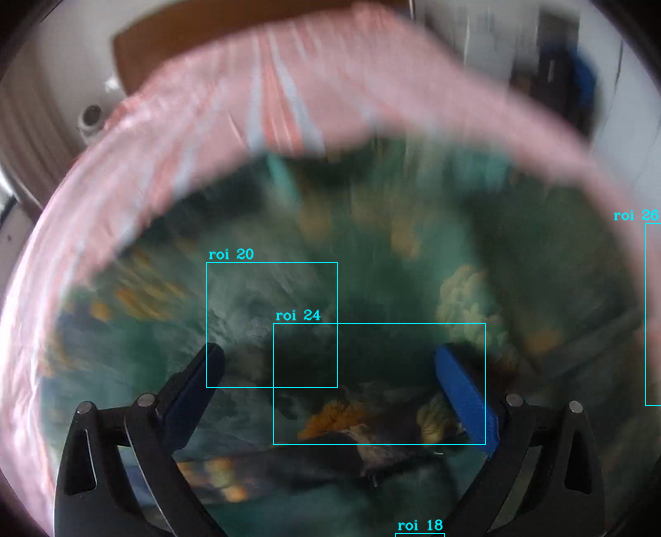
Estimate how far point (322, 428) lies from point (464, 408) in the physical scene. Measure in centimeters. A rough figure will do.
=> 6 cm
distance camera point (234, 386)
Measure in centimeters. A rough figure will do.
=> 11 cm
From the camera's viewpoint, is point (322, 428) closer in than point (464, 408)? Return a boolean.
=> False
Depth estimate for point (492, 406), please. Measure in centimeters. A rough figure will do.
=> 6 cm
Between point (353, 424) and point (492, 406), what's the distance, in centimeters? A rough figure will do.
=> 6 cm
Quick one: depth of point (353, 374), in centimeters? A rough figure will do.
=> 11 cm
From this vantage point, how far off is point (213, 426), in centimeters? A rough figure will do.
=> 10 cm
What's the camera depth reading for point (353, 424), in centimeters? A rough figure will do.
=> 10 cm
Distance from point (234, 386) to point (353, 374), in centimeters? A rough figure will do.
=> 6 cm
